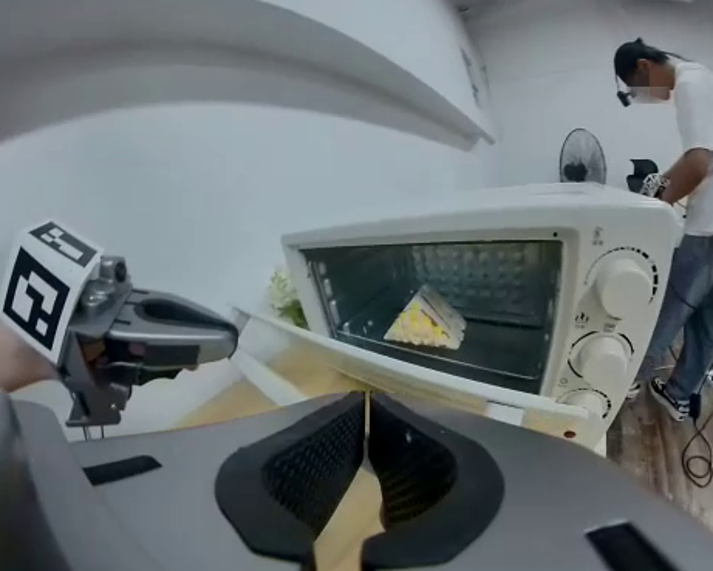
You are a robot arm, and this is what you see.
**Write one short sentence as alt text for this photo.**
A gripper faces a white toaster oven with a wedge-shaped item inside, while a person stands in the background.

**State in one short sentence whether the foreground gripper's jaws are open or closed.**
The foreground gripper's jaws are closed, or very nearly so, at their tips.

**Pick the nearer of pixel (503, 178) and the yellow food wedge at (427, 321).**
Pretty sure it's the yellow food wedge at (427, 321).

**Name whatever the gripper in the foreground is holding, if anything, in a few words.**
Nothing

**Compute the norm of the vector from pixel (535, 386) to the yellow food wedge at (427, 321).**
Estimated: 14.4 cm.

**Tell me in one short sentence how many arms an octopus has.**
An octopus has eight arms.

